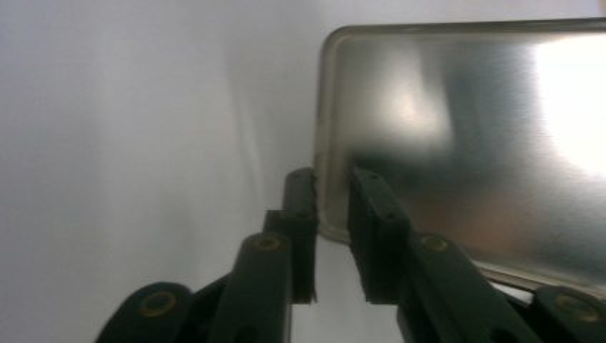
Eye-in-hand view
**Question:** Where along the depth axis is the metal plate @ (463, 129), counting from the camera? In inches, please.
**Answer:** Roughly 4.9 in from the viewpoint.

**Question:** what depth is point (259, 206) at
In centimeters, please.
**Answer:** I'd say 16.1 cm.

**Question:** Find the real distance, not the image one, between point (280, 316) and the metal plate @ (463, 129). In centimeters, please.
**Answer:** Somewhere around 10.9 cm.

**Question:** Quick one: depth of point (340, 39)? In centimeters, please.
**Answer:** Around 16.7 cm.

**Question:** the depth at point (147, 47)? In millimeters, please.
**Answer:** It's roughly 154 mm from the lens.

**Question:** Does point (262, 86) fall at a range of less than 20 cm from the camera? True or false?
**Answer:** true

